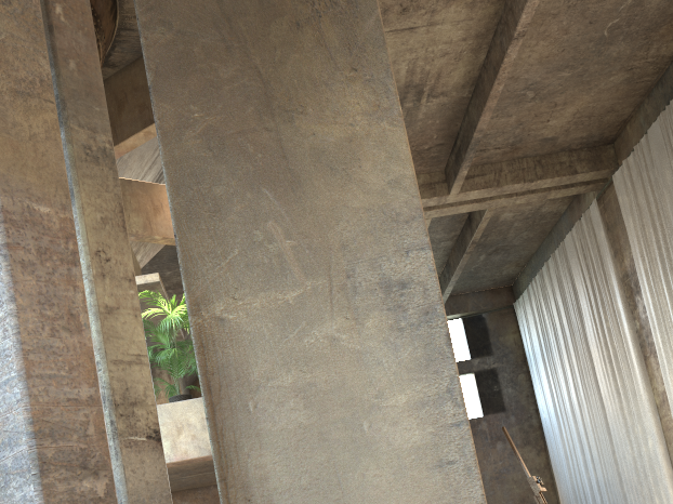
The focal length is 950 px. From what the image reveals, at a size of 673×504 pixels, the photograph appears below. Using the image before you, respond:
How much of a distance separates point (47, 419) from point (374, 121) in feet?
6.71

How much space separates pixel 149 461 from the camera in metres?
5.06

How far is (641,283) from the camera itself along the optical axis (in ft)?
63.7

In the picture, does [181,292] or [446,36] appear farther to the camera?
[181,292]

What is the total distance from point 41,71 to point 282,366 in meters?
1.47

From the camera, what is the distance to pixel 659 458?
761 inches

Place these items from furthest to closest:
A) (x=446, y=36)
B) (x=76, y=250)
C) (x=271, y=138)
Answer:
(x=446, y=36), (x=271, y=138), (x=76, y=250)

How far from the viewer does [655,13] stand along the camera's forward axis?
15964 millimetres

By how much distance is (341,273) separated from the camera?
4.19 metres

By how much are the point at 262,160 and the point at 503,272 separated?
2380cm

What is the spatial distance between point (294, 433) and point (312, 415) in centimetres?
10

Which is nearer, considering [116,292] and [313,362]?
[313,362]

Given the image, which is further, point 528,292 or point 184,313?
point 528,292

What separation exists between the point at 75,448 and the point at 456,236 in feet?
69.3

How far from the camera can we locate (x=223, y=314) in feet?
13.4

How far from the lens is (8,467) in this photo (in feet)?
10.4

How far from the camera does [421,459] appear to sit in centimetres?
392

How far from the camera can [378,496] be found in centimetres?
385

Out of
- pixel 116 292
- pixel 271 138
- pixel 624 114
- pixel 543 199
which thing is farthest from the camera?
pixel 543 199

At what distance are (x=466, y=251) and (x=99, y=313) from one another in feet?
61.7

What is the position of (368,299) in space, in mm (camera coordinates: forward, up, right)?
(4153, -204, 138)

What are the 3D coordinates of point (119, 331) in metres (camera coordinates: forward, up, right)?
(5.25, -0.44, -1.19)

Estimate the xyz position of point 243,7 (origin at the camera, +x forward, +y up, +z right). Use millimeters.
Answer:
(4609, 1089, -419)
